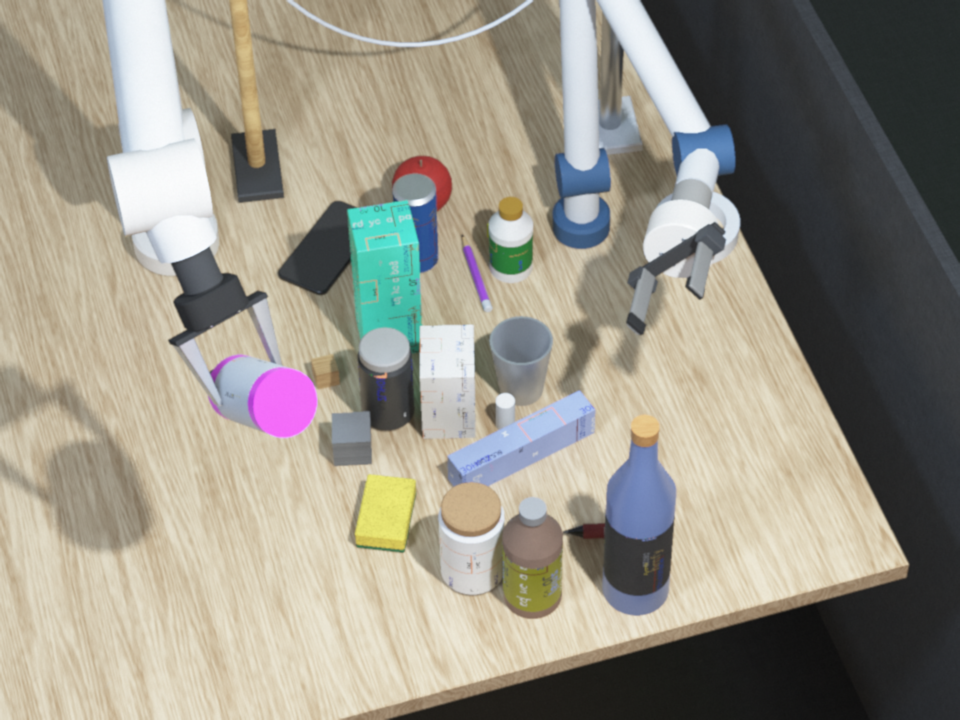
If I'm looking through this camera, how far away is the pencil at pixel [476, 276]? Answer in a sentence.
It's about 3.23 meters away.
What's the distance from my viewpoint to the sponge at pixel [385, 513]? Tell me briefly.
2.98 meters from the camera.
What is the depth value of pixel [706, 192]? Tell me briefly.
Depth: 2.87 meters.
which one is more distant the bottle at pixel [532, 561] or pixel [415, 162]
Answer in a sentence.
That would be pixel [415, 162].
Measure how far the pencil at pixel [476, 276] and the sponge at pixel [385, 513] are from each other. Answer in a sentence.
That's roughly 0.39 meters.
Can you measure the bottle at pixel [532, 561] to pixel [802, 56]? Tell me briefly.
~0.81 meters
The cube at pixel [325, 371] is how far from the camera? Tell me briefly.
About 3.12 meters.
